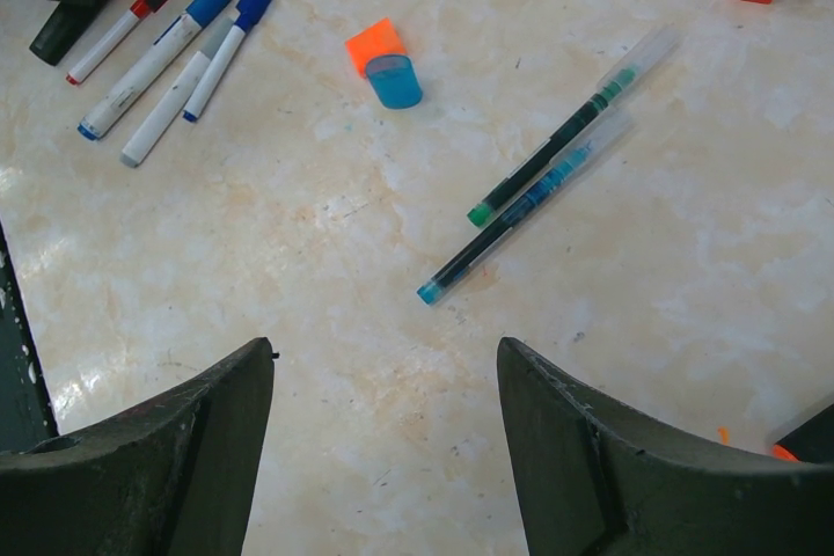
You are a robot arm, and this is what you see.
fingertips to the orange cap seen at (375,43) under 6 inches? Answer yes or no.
no

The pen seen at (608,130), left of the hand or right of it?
right

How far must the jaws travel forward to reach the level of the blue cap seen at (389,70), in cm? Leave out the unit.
18.3

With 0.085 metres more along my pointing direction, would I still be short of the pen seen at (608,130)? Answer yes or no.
yes

